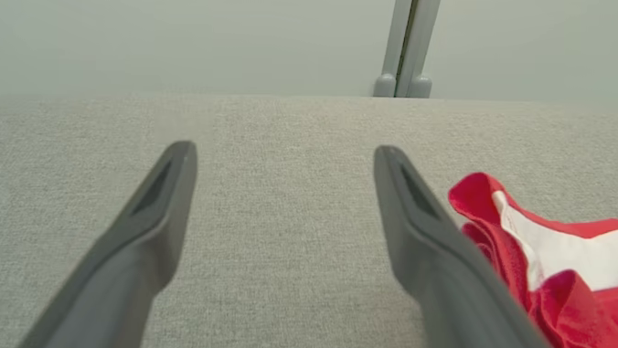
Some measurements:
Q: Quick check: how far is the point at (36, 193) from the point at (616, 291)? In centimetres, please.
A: 32.9 centimetres
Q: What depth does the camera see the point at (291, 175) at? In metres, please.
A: 0.329 metres
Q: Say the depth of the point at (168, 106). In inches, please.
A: 16.0 inches
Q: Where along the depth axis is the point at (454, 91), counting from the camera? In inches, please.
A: 35.4 inches
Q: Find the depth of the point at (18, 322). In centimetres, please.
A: 21.5 centimetres
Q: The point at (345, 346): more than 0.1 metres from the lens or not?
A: Yes
